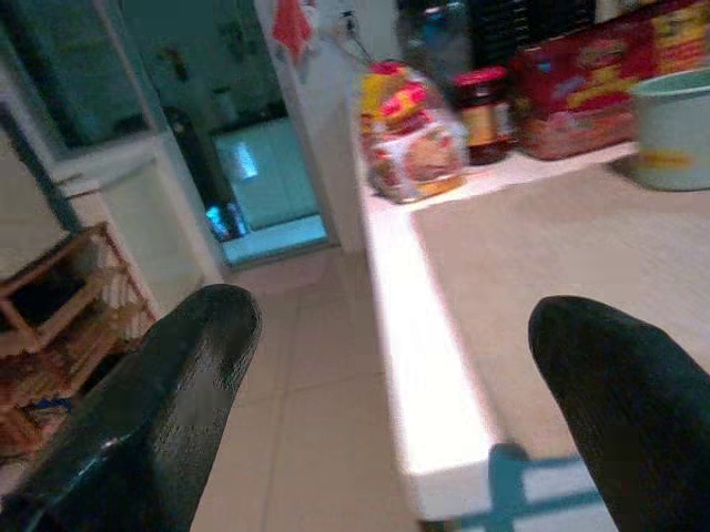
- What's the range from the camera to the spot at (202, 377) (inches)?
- 2.8 in
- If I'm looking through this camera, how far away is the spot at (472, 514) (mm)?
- 211 mm
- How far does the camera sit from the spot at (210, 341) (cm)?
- 7.6 cm
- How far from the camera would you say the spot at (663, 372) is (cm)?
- 6.5 cm
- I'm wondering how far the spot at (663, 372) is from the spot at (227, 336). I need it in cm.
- 7.1 cm
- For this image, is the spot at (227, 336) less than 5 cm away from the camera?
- nope
